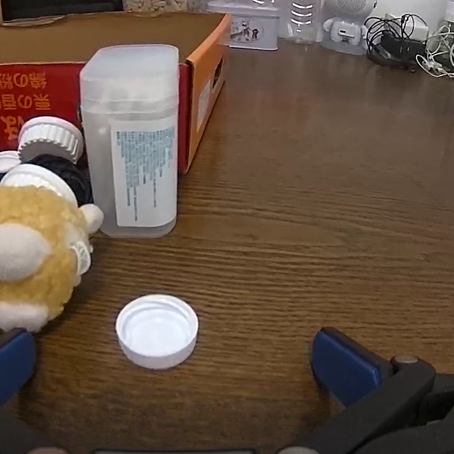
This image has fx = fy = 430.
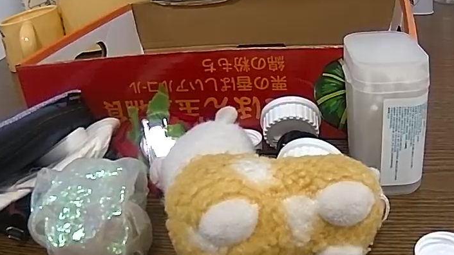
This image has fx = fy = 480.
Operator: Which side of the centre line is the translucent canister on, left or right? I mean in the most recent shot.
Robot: right
